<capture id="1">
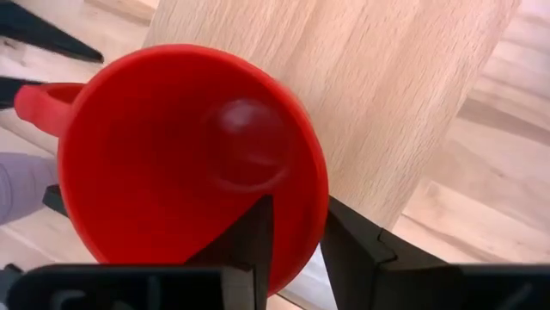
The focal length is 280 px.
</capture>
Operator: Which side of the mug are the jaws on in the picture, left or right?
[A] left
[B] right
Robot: B
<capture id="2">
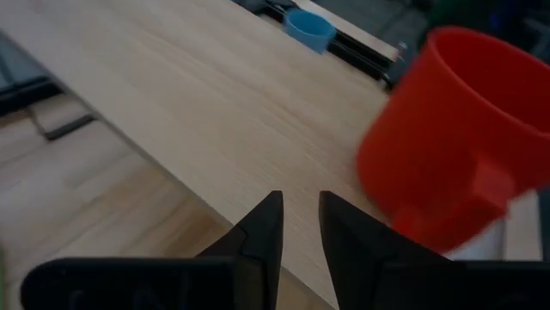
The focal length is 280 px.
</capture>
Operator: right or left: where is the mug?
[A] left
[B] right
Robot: B
